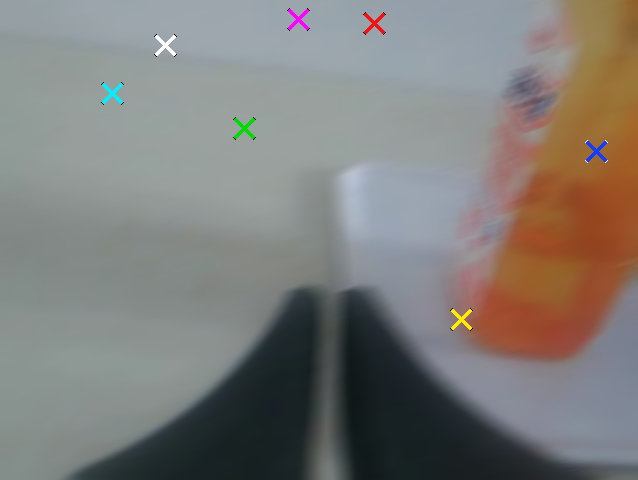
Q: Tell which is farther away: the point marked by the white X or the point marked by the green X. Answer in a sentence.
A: The point marked by the white X is deeper.
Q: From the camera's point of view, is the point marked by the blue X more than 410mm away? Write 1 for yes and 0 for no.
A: 0
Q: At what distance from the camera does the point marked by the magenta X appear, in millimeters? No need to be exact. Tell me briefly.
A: Somewhere near 619mm.
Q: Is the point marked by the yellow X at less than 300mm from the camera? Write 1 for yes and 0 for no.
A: 0
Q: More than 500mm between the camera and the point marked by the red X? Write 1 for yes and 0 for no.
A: 1
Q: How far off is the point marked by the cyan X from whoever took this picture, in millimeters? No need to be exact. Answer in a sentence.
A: Its depth is about 576mm.
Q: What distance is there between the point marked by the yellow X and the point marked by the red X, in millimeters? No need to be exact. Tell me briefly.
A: About 357mm, straight-line.
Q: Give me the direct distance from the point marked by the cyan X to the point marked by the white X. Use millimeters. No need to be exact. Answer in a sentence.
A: My estimate is 95mm.
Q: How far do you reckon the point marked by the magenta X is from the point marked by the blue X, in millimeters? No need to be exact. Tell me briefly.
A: Roughly 404mm in a straight line.
